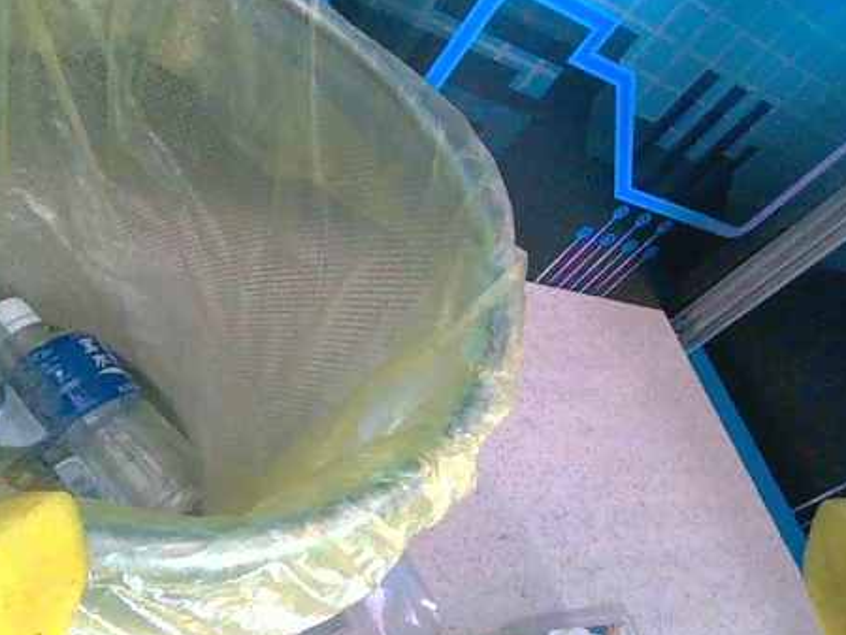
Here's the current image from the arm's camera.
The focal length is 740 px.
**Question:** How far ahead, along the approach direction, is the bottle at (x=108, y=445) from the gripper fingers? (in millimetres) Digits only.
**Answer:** 220

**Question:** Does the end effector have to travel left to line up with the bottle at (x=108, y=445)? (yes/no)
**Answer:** Yes

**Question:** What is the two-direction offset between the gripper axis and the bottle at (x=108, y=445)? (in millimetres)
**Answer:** left 172, down 179

